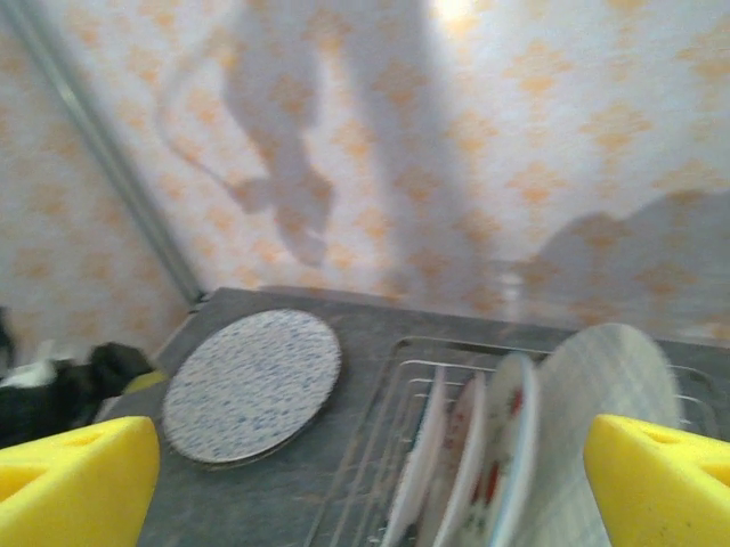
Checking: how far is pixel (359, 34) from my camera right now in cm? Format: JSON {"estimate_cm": 46.4}
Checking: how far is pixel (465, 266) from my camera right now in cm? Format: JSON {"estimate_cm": 60.9}
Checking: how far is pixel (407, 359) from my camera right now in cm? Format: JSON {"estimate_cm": 62.6}
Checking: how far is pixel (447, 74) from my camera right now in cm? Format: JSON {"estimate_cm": 45.6}
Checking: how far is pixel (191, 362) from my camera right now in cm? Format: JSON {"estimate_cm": 67.5}
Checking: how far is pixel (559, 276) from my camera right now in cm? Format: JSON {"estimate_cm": 56.1}
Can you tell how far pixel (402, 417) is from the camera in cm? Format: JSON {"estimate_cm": 55.6}
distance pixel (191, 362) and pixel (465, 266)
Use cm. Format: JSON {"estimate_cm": 43.4}
